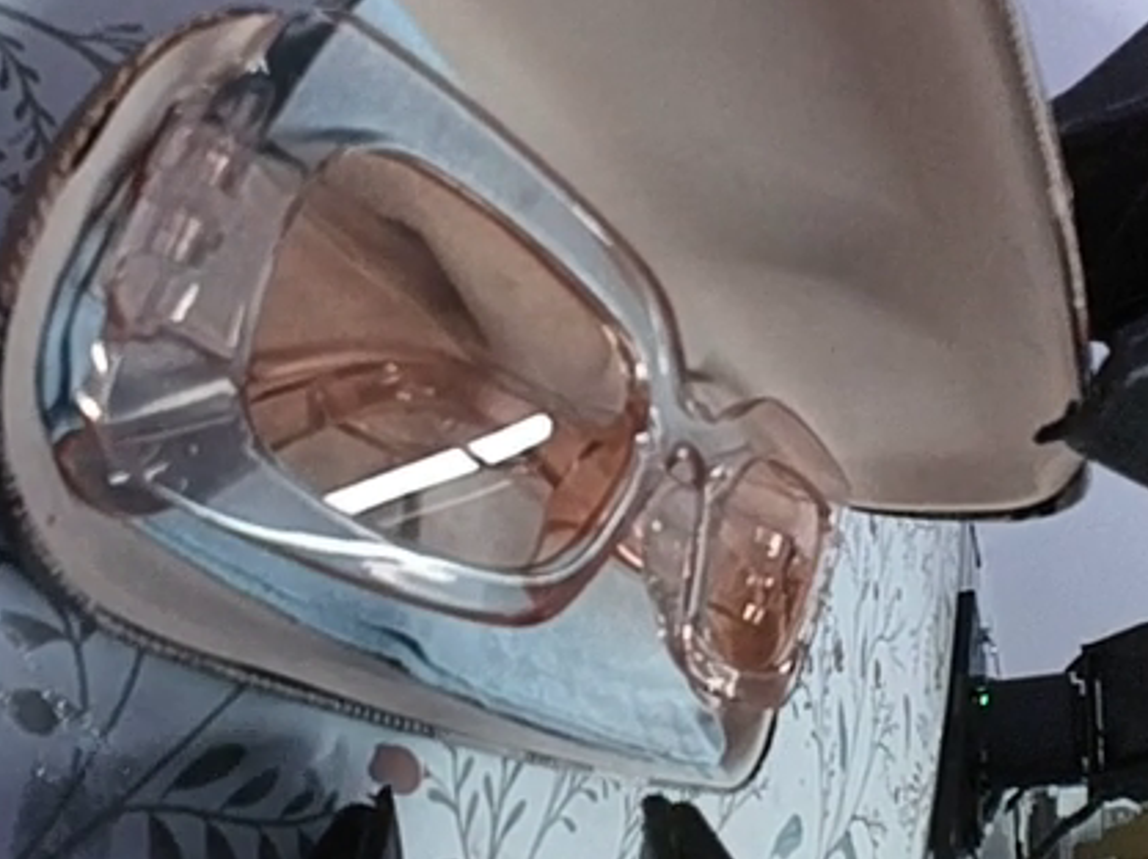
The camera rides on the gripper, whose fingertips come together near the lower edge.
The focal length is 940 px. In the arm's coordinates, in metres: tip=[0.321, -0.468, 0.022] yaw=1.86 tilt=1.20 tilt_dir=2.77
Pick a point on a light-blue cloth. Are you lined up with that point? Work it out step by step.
Light-blue cloth: pixel (590, 675)
Going straight down, the gripper lands at: (395, 829)
Gap right in the picture ≈ -0.014 m (measured in the arm's xy plane; from this camera angle, the point appears right of the landing spot)
Gap up in the picture ≈ 0.018 m
Picture right, in the arm's axes = (cos(yaw), sin(yaw)) = (cos(1.86), sin(1.86)) = (-0.285, 0.958)
Picture up, in the arm's axes = (-sin(yaw), cos(yaw)) = (-0.958, -0.285)
Move = gap right × picture right + gap up × picture up = -0.014 × (-0.285, 0.958) + 0.018 × (-0.958, -0.285) = (-0.013, -0.019) m
New position = tip + move = (0.321, -0.468) + (-0.013, -0.019) = (0.308, -0.487) m
Distance to move = √((-0.013)² + (-0.019)²) = 0.023 m
Lined up (within 0.02 m)? 0.023 ≥ 0.02, so no
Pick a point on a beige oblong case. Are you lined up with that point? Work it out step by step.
Beige oblong case: pixel (890, 276)
Going straight down, the gripper lands at: (395, 829)
Gap right in the picture ≈ 0.008 m
Gap up in the picture ≈ 0.059 m
Picture right, in the arm's axes = (cos(yaw), sin(yaw)) = (cos(1.86), sin(1.86)) = (-0.285, 0.958)
Picture up, in the arm's axes = (-sin(yaw), cos(yaw)) = (-0.958, -0.285)
Move = gap right × picture right + gap up × picture up = 0.008 × (-0.285, 0.958) + 0.059 × (-0.958, -0.285) = (-0.059, -0.009) m
New position = tip + move = (0.321, -0.468) + (-0.059, -0.009) = (0.262, -0.477) m
Distance to move = √((-0.059)² + (-0.009)²) = 0.060 m
Lined up (within 0.02 m)? 0.060 ≥ 0.02, so no
